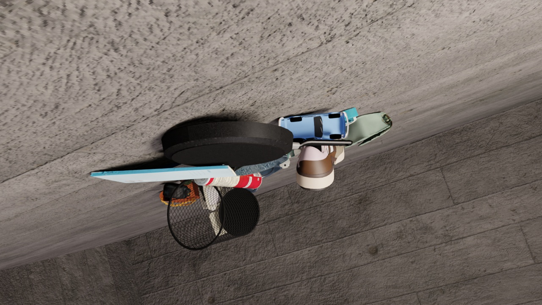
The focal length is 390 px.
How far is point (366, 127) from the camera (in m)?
1.049
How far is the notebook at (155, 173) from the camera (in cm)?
79.3
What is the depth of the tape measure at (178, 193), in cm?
109.0
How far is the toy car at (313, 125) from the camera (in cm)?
78.8
